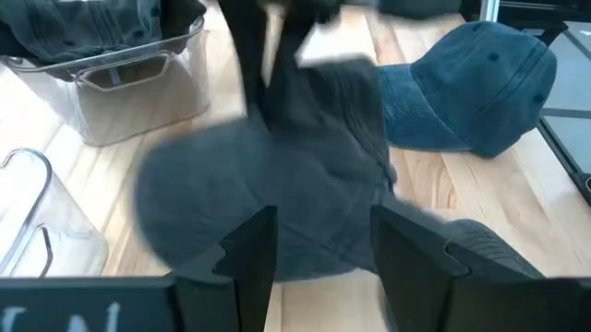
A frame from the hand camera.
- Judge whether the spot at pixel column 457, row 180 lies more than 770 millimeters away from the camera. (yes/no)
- No
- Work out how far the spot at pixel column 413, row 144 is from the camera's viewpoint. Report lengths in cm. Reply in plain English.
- Relative to the camera, the spot at pixel column 413, row 144 sits at a depth of 35.2 centimeters.
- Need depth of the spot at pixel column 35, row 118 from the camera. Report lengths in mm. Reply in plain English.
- From the viewpoint of this photo, the spot at pixel column 35, row 118 is 336 millimeters away.
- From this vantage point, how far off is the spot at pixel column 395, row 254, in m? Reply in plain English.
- From where the picture was taken, the spot at pixel column 395, row 254 is about 0.082 meters away.
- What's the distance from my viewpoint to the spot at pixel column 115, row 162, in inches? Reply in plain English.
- The range from the camera to the spot at pixel column 115, row 162 is 12.2 inches.
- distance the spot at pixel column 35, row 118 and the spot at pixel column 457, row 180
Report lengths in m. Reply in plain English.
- A straight line from the spot at pixel column 35, row 118 to the spot at pixel column 457, row 180 would be 0.484 meters long.
